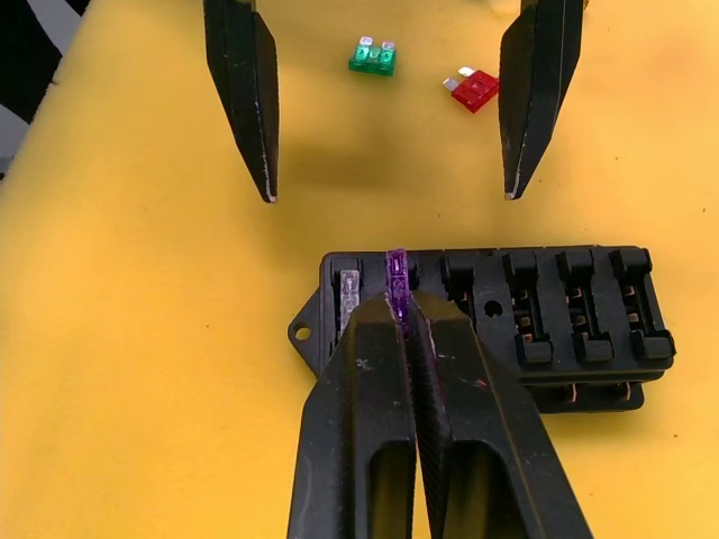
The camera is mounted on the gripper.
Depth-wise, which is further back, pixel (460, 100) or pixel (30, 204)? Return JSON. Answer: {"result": "pixel (460, 100)"}
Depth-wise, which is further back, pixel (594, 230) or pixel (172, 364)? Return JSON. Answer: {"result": "pixel (594, 230)"}
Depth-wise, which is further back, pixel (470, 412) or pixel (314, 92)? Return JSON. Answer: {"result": "pixel (314, 92)"}
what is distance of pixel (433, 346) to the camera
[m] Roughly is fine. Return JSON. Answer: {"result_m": 0.07}
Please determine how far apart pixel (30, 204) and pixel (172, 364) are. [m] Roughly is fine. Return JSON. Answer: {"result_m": 0.08}
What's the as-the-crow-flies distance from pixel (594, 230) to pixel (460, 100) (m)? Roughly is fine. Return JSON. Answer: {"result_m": 0.07}
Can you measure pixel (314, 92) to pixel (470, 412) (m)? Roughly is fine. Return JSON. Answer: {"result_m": 0.15}
